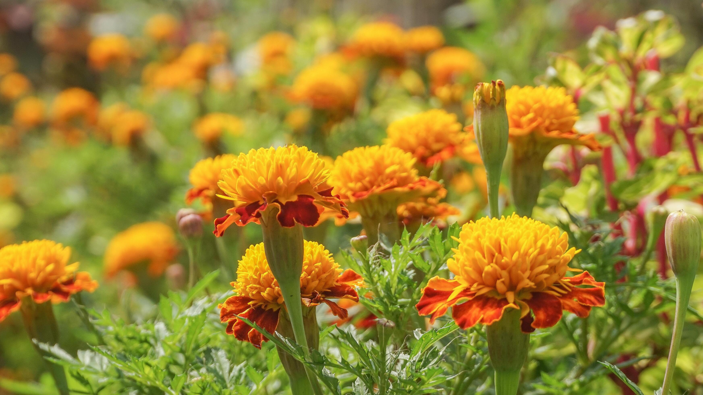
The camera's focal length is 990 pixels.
Prompt: Judging by the image, how wide do you think the green flower bud @ (683, 244) is?
Response: approximately 0.9 centimetres

Prompt: Tell me the actual length of the bicolor orange and red bloom @ (510, 275).
Response: approximately 4.7 centimetres

Prompt: Range to the green flower bud @ (683, 244)?
Response: approximately 27.5 centimetres

Prompt: Need to know how long the clustered yellow florets @ (510, 256) is before moving on.
Response: approximately 3.6 centimetres

